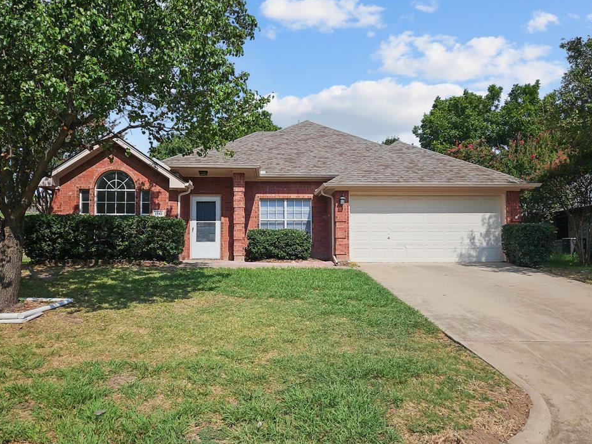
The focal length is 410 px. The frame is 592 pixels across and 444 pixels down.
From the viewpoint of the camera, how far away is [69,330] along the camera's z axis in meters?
5.90

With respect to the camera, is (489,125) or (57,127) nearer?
(57,127)

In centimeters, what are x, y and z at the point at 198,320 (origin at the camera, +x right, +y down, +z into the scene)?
(-153, 155, 646)

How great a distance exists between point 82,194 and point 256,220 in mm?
6353

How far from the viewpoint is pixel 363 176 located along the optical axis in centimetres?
1467

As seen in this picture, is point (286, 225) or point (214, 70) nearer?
point (214, 70)

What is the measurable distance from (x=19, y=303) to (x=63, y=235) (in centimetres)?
570

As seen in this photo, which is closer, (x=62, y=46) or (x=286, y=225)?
(x=62, y=46)

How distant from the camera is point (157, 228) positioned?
12949mm

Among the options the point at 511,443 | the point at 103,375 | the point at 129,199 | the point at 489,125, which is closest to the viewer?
the point at 511,443

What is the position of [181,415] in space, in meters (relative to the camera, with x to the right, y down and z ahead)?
(-0.94, 1.58, 3.35)

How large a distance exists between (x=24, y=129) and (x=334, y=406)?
6319mm

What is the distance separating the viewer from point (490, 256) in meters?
15.0

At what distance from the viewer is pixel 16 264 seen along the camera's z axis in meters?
7.03

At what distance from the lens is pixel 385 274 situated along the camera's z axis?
11636 mm

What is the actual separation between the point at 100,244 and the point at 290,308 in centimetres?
802

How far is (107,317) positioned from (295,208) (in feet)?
34.0

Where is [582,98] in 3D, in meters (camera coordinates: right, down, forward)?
(8.28, -3.56, 12.24)

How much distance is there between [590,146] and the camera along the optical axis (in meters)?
12.5

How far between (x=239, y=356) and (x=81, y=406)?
1.75 metres

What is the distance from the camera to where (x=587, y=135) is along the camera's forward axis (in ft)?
38.5

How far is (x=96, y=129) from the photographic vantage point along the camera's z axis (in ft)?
22.5

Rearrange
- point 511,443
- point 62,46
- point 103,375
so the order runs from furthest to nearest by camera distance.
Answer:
point 62,46 → point 103,375 → point 511,443
